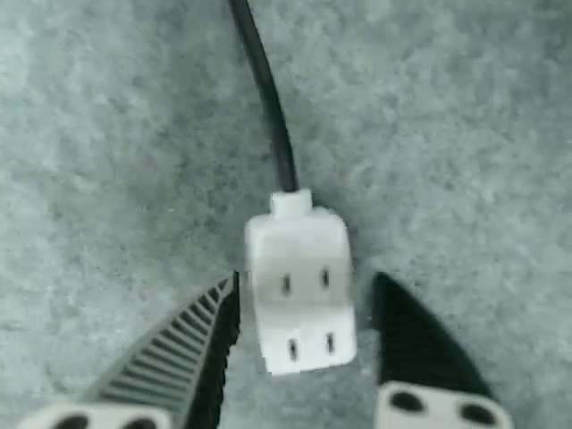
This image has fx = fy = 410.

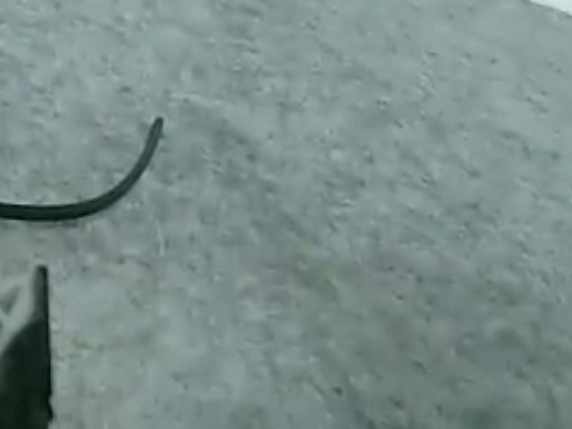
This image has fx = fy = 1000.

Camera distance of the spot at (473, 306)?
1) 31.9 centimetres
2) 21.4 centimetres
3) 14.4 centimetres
1

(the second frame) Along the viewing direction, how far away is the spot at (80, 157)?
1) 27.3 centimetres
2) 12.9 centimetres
1

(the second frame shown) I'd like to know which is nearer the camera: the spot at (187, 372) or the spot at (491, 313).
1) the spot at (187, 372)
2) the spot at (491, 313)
1

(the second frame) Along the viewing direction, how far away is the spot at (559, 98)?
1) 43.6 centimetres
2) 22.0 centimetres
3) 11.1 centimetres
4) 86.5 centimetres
1

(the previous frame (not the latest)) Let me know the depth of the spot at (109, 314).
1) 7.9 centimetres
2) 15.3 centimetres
2

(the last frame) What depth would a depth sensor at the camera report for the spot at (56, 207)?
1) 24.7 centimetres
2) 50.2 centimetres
1

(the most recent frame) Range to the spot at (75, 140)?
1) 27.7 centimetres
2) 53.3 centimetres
1

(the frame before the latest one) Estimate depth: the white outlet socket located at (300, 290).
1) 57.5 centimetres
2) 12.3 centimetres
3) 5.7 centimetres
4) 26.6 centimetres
2

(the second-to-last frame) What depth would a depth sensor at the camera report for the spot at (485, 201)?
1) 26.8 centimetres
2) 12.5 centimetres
2

